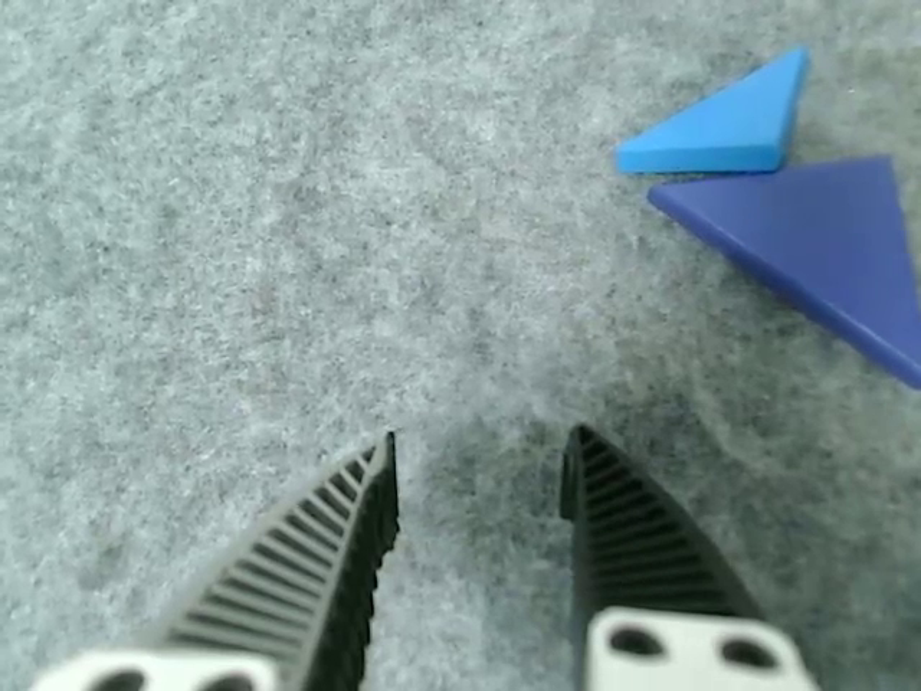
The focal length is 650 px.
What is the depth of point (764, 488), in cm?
14.3
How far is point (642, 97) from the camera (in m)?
0.155
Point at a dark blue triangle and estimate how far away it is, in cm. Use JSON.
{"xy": [826, 236], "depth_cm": 13.4}
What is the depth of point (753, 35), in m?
0.152
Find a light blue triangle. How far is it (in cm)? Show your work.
Pixel: (728, 123)
Edge pixels: (706, 98), (747, 172)
Apparent size = sqrt((747 - 706)^2 + (172 - 98)^2) = 85 px
True size: about 1.8 cm
Distance from the camera = focal length * true size / apparent size = 650 * 1.8 / 85 = 13.8 cm
